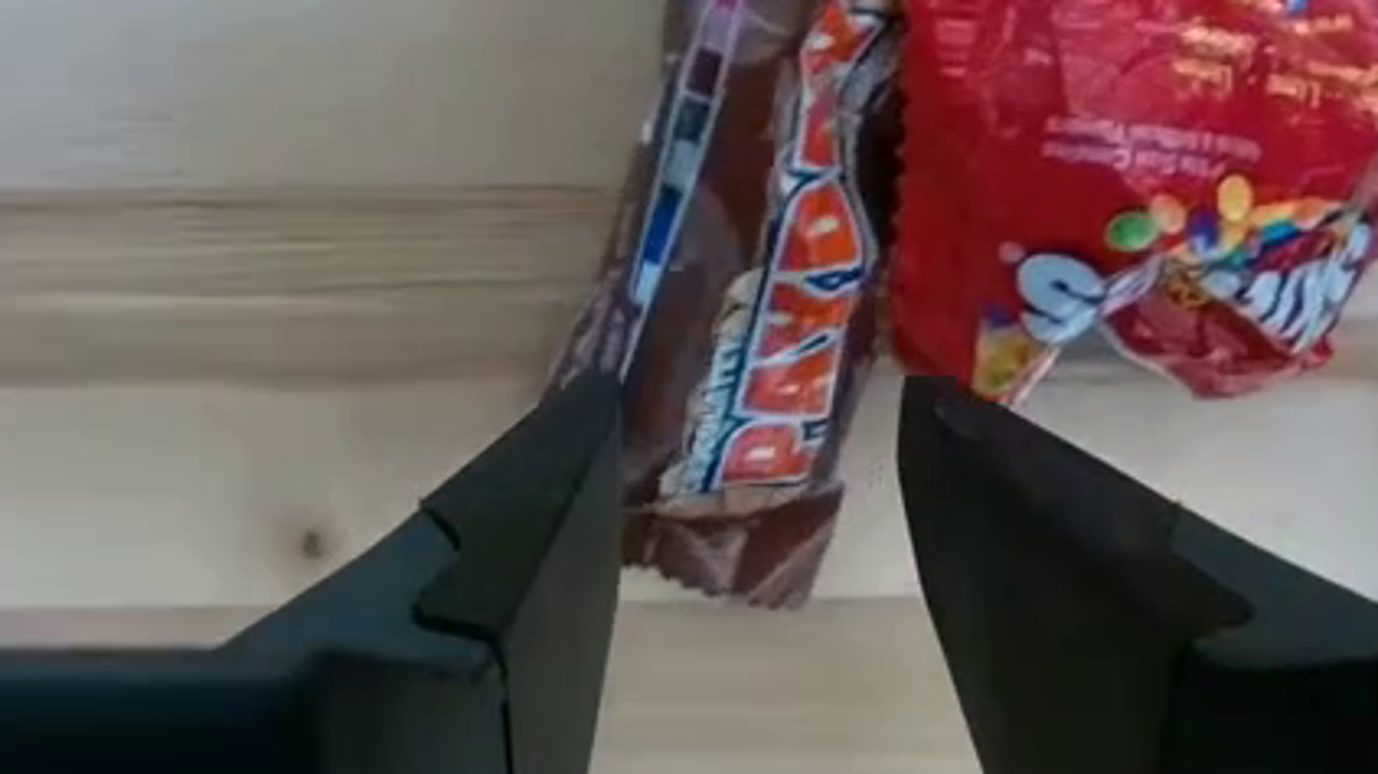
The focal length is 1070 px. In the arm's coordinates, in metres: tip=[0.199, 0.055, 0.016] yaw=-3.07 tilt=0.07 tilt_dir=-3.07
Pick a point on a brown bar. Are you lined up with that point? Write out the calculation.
Brown bar: pixel (762, 230)
Where the gripper would land: (782, 400)
Offset right in the image ~ -0.003 m
Offset up in the image ~ 0.019 m
Image right, in the arm's axes = (cos(yaw), sin(yaw)) = (cos(-3.07), sin(-3.07)) = (-0.997, -0.072)
Image up, in the arm's axes = (-sin(yaw), cos(yaw)) = (0.072, -0.997)
Move = offset right * image right + offset up * image up = -0.003 * (-0.997, -0.072) + 0.019 * (0.072, -0.997) = (0.004, -0.019) m
Target = tip + move = (0.199, 0.055) + (0.004, -0.019) = (0.203, 0.036) m
Distance to move = sqrt(0.004**2 + (-0.019)**2) = 0.019 m
Lined up (within 0.02 m)? 0.019 < 0.02, so yes
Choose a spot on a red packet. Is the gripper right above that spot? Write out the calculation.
Red packet: pixel (1154, 96)
Where the gripper would land: (782, 400)
Offset right in the image ~ 0.035 m
Offset up in the image ~ 0.033 m
Image right, in the arm's axes = (cos(yaw), sin(yaw)) = (cos(-3.07), sin(-3.07)) = (-0.997, -0.072)
Image up, in the arm's axes = (-sin(yaw), cos(yaw)) = (0.072, -0.997)
Move = offset right * image right + offset up * image up = 0.035 * (-0.997, -0.072) + 0.033 * (0.072, -0.997) = (-0.033, -0.035) m
Target = tip + move = (0.199, 0.055) + (-0.033, -0.035) = (0.166, 0.020) m
Distance to move = sqrt((-0.033)**2 + (-0.035)**2) = 0.048 m
Lined up (within 0.02 m)? 0.048 >= 0.02, so no
